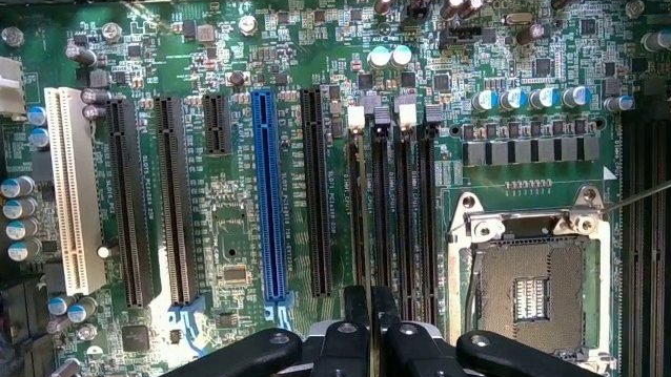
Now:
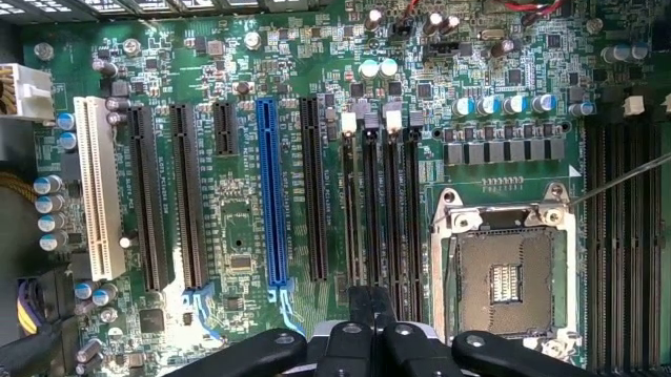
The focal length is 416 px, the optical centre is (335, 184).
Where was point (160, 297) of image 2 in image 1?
[144, 313]
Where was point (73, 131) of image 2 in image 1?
[45, 127]
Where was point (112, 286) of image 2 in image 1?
[91, 300]
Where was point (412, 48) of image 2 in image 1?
[428, 34]
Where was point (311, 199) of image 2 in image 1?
[314, 203]
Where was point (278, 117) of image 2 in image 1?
[276, 111]
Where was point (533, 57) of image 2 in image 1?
[564, 44]
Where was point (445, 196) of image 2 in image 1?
[464, 201]
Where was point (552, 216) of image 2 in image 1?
[585, 224]
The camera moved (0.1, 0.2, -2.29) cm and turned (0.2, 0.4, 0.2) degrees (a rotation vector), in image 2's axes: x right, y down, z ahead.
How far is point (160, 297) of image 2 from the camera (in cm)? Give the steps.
Same point in image 1: (144, 313)
Lens distortion: small
Corrected for the turn = (144, 313) rotated by (-0.2, -0.4, -0.2) degrees = (141, 316)
Shift in x = 141 - 160 = -19 px
Pixels from centre = 141 - 335 = -194 px
Depth = (focal length * move right - pixels from centre * move ahead) / shift = (416 * 0.1 - (-194) * (-2.29)) / (-19) = (41.6 - 444.26) / (-19) = -402.66 / (-19) = 21.2 cm
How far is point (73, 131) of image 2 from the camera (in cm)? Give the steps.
Same point in image 1: (45, 127)
Lens distortion: small
Corrected for the turn = (45, 127) rotated by (-0.2, -0.4, -0.2) degrees = (41, 129)
Shift in x = 41 - 73 = -32 px
Pixels from centre = 41 - 335 = -294 px
Depth = (focal length * move right - pixels from centre * move ahead) / shift = (416 * 0.1 - (-294) * (-2.29)) / (-32) = (41.6 - 673.26) / (-32) = -631.66 / (-32) = 19.7 cm
